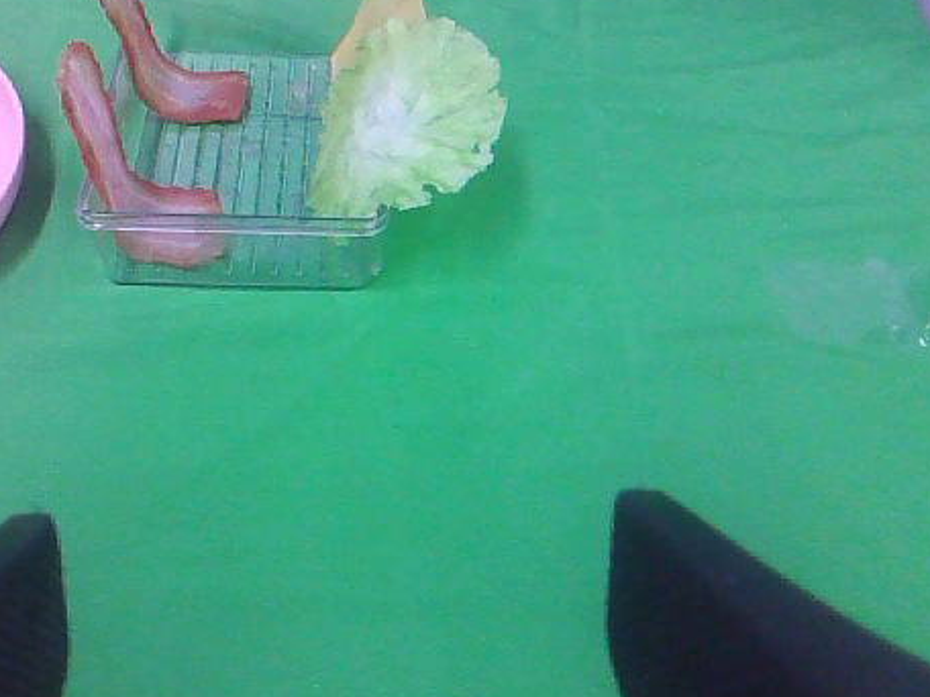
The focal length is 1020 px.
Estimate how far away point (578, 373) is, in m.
0.429
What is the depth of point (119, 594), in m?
0.366
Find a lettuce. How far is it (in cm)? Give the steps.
Pixel: (410, 117)
Edges: (323, 106), (500, 134)
Apparent size = sqrt((500 - 323)^2 + (134 - 106)^2) = 179 px
True size ≈ 8.5 cm
Distance from the camera = focal length * true size / apparent size = 1020 * 8.5 / 179 = 48.4 cm
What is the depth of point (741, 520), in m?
0.386
